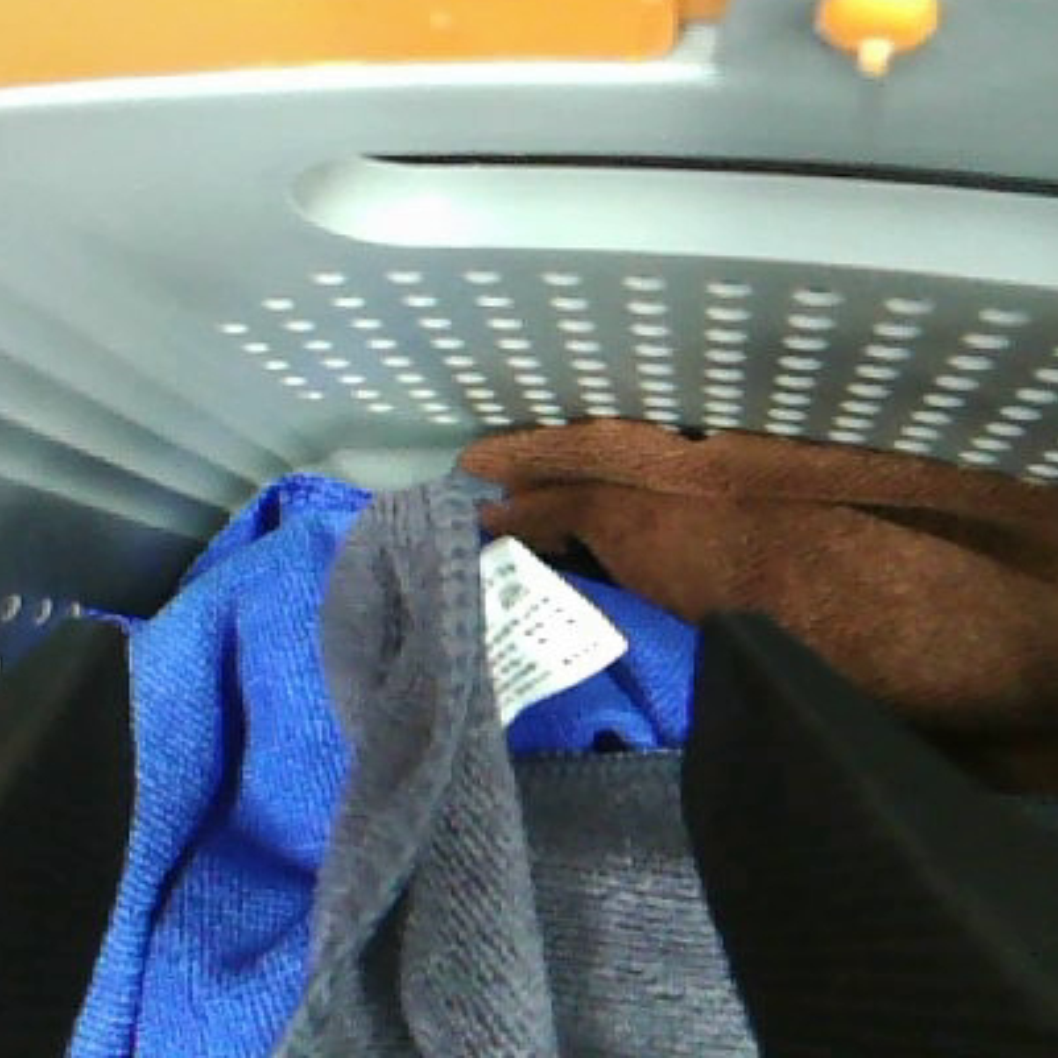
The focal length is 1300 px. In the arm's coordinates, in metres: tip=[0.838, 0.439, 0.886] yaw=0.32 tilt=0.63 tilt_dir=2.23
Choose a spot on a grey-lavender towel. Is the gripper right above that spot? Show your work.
Grey-lavender towel: at (436, 903)
Where the gripper would land: (448, 702)
Error right in the picture ~ -0.002 m
Error up in the picture ~ -0.022 m
Picture right, in the arm's axes = (cos(yaw), sin(yaw)) = (cos(0.32), sin(0.32)) = (0.949, 0.315)
Picture up, in the arm's axes = (-sin(yaw), cos(yaw)) = (-0.315, 0.949)
Move = error right * picture right + error up * picture up = -0.002 * (0.949, 0.315) + (-0.022) * (-0.315, 0.949) = (0.005, -0.022) m
New position = tip + move = (0.838, 0.439) + (0.005, -0.022) = (0.843, 0.417) m
Distance to move = sqrt(0.005**2 + (-0.022)**2) = 0.023 m
Lined up (within 0.02 m)? 0.023 >= 0.02, so no
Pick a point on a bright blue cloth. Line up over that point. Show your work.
Bright blue cloth: at (228, 771)
Where the gripper would land: (448, 702)
Error right in the picture ~ -0.039 m
Error up in the picture ~ -0.011 m
Picture right, in the arm's axes = (cos(yaw), sin(yaw)) = (cos(0.32), sin(0.32)) = (0.949, 0.315)
Picture up, in the arm's axes = (-sin(yaw), cos(yaw)) = (-0.315, 0.949)
Move = error right * picture right + error up * picture up = -0.039 * (0.949, 0.315) + (-0.011) * (-0.315, 0.949) = (-0.034, -0.023) m
New position = tip + move = (0.838, 0.439) + (-0.034, -0.023) = (0.804, 0.416) m
Distance to move = sqrt((-0.034)**2 + (-0.023)**2) = 0.041 m
Lined up to begin with (within 0.02 m)? 0.041 >= 0.02, so no
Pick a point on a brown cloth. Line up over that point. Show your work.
Brown cloth: at (885, 587)
Where the gripper would land: (448, 702)
Error right in the picture ~ 0.057 m
Error up in the picture ~ 0.017 m
Picture right, in the arm's axes = (cos(yaw), sin(yaw)) = (cos(0.32), sin(0.32)) = (0.949, 0.315)
Picture up, in the arm's axes = (-sin(yaw), cos(yaw)) = (-0.315, 0.949)
Move = error right * picture right + error up * picture up = 0.057 * (0.949, 0.315) + 0.017 * (-0.315, 0.949) = (0.049, 0.034) m
New position = tip + move = (0.838, 0.439) + (0.049, 0.034) = (0.887, 0.473) m
Distance to move = sqrt(0.049**2 + 0.034**2) = 0.060 m
Lined up to begin with (within 0.02 m)? 0.060 >= 0.02, so no
